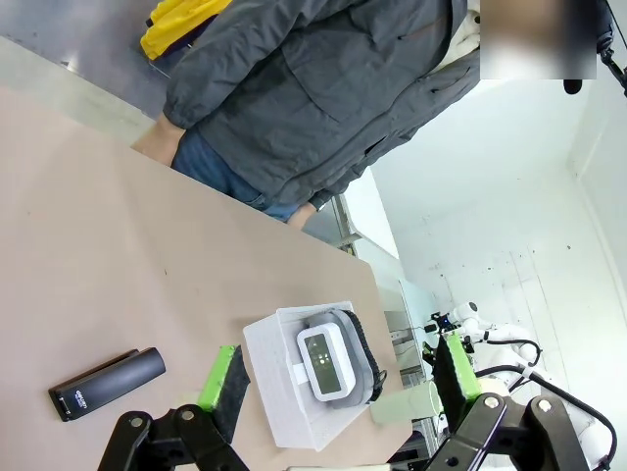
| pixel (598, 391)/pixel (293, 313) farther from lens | pixel (598, 391) |
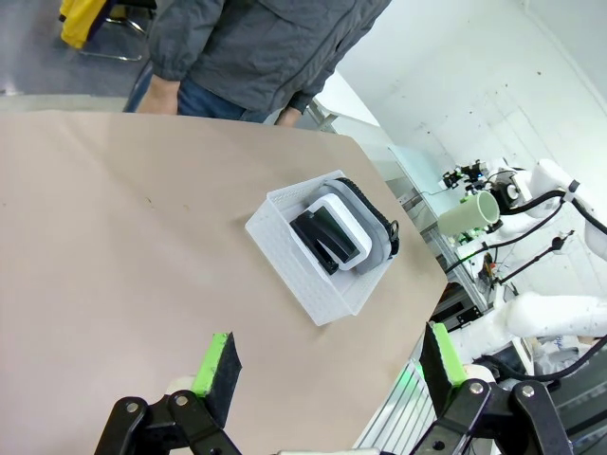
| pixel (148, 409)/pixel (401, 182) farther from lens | pixel (401, 182) |
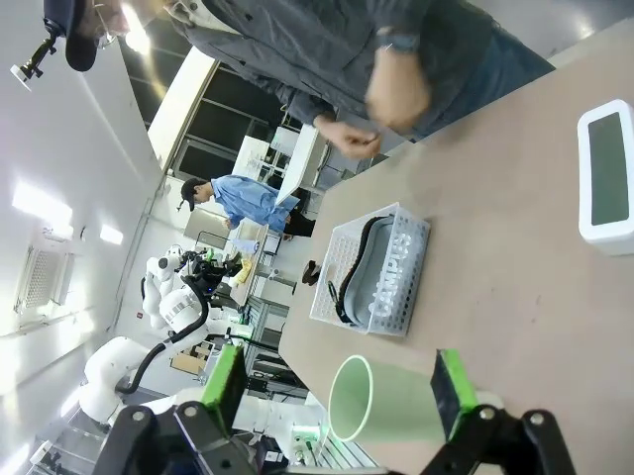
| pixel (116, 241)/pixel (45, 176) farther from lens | pixel (116, 241) |
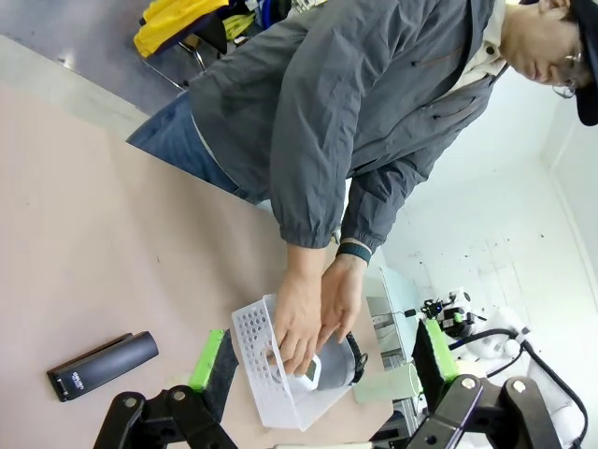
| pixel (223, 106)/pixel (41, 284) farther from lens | pixel (223, 106) |
